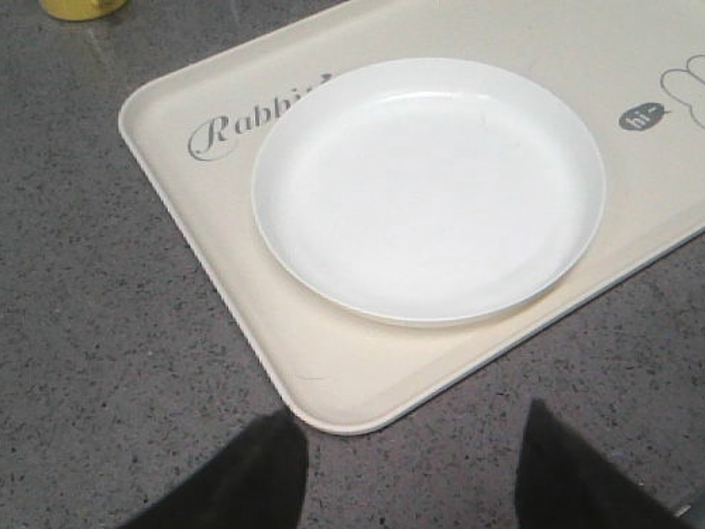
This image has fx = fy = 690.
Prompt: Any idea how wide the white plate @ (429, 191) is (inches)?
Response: 7.2 in wide.

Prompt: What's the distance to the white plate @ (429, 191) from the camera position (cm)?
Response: About 37.6 cm.

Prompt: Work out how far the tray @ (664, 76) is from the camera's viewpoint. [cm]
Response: Estimated at 41.7 cm.

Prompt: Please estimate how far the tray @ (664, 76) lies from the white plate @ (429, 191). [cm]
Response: Estimated: 16.6 cm.

